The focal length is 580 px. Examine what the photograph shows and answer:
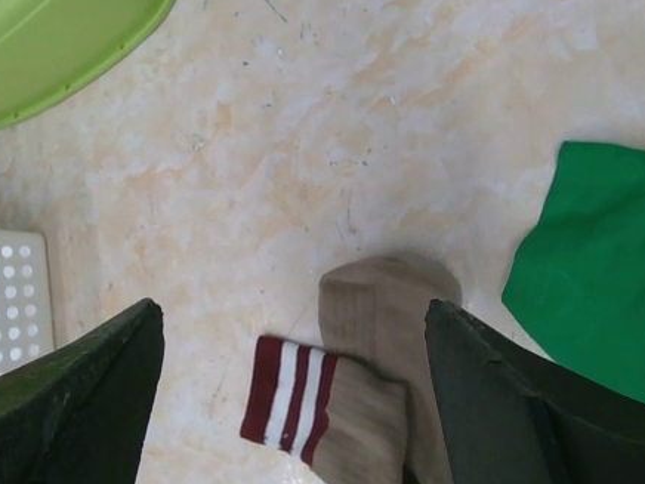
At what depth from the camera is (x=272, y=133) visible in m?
0.371

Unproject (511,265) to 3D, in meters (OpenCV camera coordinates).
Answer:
(0.101, 0.013, 0.311)

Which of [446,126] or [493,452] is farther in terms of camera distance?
[446,126]

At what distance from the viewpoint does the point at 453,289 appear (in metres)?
0.319

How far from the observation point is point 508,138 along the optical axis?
31.2 centimetres

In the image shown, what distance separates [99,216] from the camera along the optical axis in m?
0.431

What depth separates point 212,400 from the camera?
0.390 meters

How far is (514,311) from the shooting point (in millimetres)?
303

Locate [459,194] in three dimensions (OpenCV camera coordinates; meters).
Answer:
(0.076, -0.026, 0.323)

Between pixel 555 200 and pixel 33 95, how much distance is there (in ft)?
1.273

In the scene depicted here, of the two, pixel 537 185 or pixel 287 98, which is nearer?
pixel 537 185

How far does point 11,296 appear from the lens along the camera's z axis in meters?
0.416

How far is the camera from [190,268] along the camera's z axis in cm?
39.7

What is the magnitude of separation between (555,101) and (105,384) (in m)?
0.275

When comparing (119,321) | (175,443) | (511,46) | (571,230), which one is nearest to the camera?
(119,321)

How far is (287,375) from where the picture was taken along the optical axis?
1.179ft

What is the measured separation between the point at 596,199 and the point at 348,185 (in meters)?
0.136

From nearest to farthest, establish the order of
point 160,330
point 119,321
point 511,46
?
point 119,321
point 160,330
point 511,46

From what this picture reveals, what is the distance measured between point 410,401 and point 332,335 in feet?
0.193

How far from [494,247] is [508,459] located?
23.4 centimetres

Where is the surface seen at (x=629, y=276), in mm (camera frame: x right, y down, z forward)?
(146, 16, 277)

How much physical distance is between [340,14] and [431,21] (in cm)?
5.7
